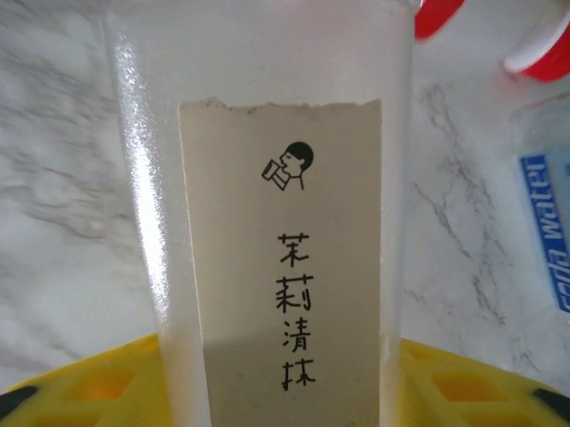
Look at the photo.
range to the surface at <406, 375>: 6.9 centimeters.
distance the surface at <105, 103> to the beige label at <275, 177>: 14.7 centimeters.
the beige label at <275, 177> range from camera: 5.6 centimeters.
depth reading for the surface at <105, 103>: 16.7 centimeters.
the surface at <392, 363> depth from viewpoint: 7.6 centimeters.
